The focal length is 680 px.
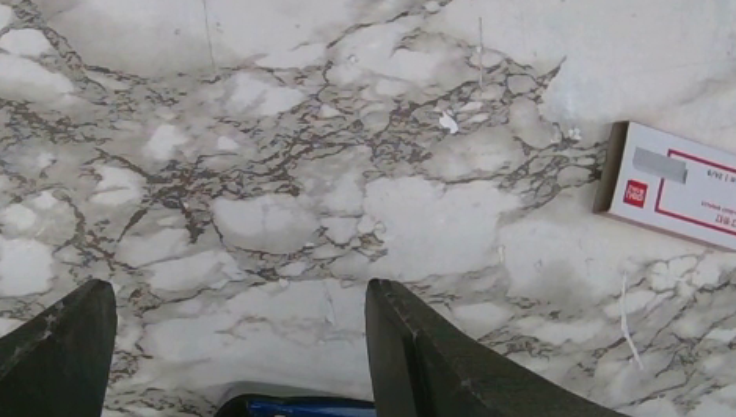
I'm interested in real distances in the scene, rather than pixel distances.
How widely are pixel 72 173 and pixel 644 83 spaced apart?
236 mm

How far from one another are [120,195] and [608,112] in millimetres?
202

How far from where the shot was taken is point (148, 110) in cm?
24.4

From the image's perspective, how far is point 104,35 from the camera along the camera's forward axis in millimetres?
239

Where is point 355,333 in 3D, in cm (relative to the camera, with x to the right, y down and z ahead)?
(-0.6, 4.9, 26.7)

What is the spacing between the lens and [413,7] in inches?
10.79

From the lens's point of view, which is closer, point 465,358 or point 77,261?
point 465,358

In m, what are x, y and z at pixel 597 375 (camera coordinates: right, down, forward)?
(0.094, 0.070, 0.297)

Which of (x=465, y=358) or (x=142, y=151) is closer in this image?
(x=465, y=358)

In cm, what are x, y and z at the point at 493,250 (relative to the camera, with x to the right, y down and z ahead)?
(4.9, 1.7, 28.4)

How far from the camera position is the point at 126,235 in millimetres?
241

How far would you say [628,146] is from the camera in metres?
0.289

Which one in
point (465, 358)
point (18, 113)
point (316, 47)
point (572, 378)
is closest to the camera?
point (465, 358)

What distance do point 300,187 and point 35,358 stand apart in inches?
6.81

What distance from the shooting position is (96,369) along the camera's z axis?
0.123 metres

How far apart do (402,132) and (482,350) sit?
0.579 ft

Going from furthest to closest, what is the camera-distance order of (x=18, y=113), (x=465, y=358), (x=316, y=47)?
1. (x=316, y=47)
2. (x=18, y=113)
3. (x=465, y=358)

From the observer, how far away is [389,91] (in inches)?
10.67

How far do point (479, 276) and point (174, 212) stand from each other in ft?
0.406

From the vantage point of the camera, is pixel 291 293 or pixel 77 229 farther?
pixel 291 293

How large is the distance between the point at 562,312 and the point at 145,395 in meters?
0.171

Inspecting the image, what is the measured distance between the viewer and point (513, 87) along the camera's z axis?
0.940 feet

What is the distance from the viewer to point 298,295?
0.260m
